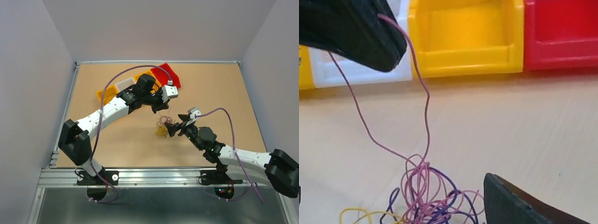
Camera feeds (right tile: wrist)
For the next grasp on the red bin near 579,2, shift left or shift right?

Right

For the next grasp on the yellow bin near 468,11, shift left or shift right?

Right

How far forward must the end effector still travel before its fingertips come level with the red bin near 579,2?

34.2 centimeters

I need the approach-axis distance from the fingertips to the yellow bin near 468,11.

36.6 centimeters

